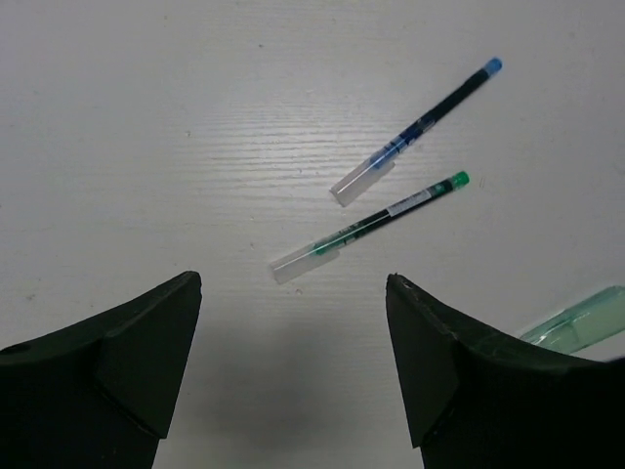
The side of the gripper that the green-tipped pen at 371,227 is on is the right.
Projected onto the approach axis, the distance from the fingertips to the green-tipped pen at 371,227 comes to 8.2 cm.
